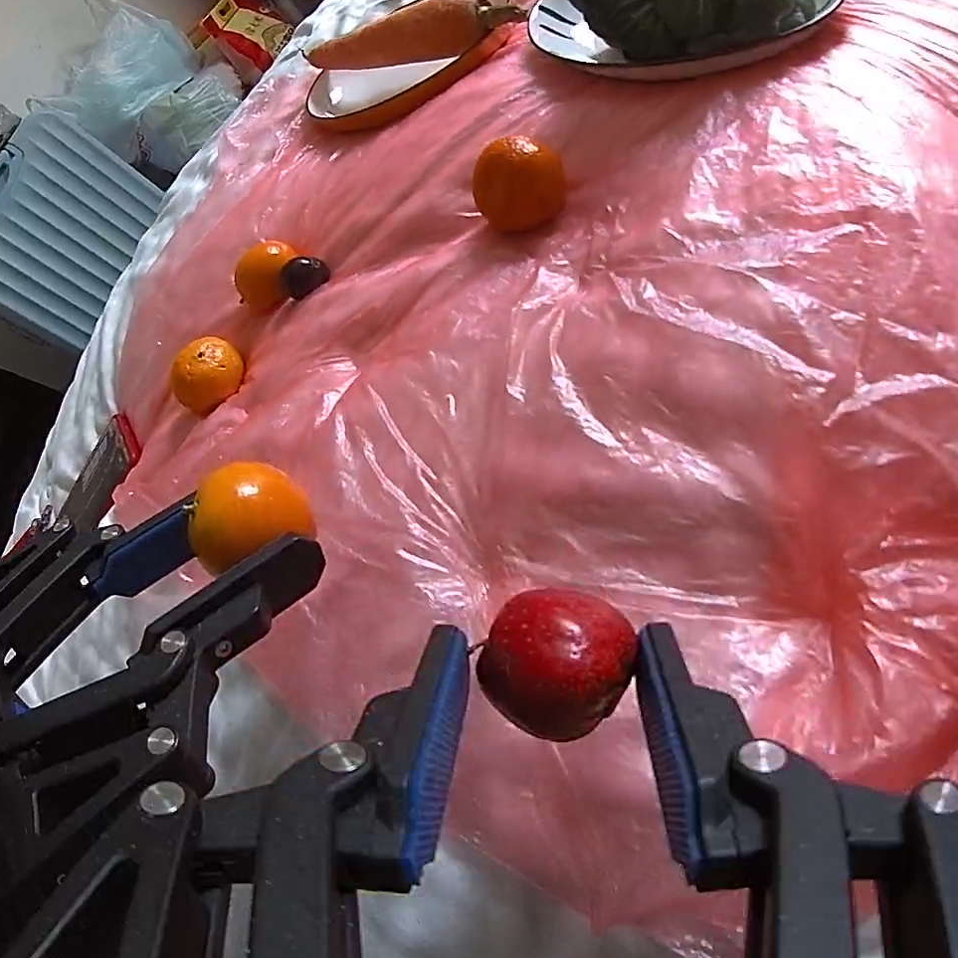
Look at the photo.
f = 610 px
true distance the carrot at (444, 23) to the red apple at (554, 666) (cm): 39.8
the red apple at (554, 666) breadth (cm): 2.7
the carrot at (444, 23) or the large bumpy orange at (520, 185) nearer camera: large bumpy orange
